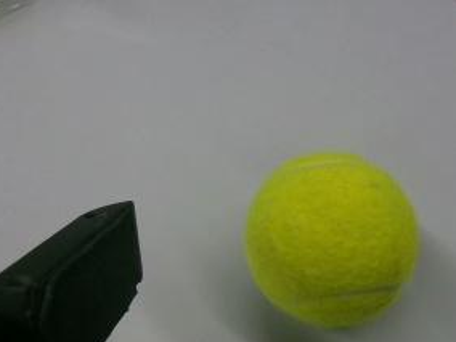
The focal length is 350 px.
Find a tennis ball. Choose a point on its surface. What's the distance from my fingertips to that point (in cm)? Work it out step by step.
Where the fingertips would meet: at (306, 212), depth ≈ 11.2 cm
Tennis ball: at (329, 235), depth ≈ 10.6 cm
Forward = object depth − fingertip depth = 10.6 − 11.2 = -0.6 cm
Right of the fingertips ≈ 0.7 cm
Down from the fingertips ≈ 0.7 cm
Total distance = √(forward² + right² + down²) = √((-0.6)² + 0.7² + 0.7²) = 1.2 cm
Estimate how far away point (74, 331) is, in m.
0.06
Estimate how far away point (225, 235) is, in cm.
17.5
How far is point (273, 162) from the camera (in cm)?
19.7
